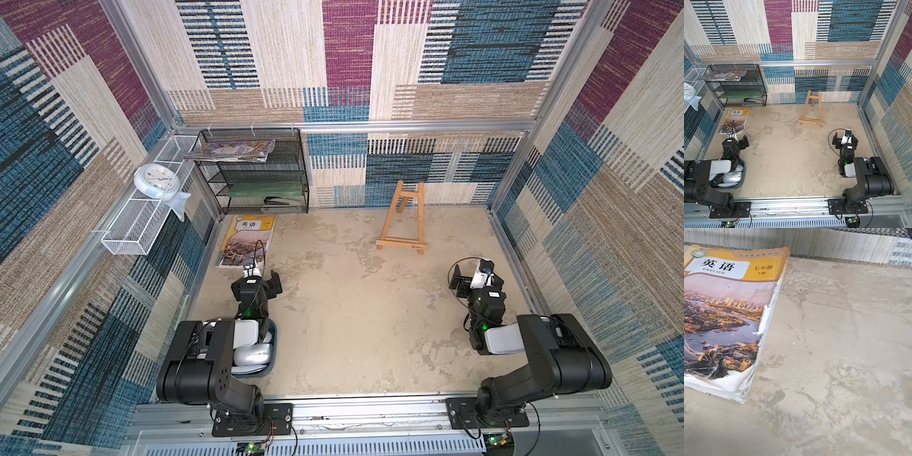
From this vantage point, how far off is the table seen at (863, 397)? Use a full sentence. From the look of it, the table seen at (863, 397) is 0.222 meters from the camera.
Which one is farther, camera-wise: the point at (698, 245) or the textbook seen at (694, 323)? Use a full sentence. Of the point at (698, 245) and the textbook seen at (694, 323), the more distant from the viewpoint is the point at (698, 245).
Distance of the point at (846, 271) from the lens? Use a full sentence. The range from the camera to the point at (846, 271) is 0.378 meters.
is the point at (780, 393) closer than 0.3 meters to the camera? Yes
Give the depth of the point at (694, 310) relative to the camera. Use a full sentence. The range from the camera to the point at (694, 310) is 0.233 meters.
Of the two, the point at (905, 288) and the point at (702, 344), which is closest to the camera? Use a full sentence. In the comparison between the point at (905, 288) and the point at (702, 344), the closer to the camera is the point at (702, 344).
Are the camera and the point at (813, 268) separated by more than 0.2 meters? Yes
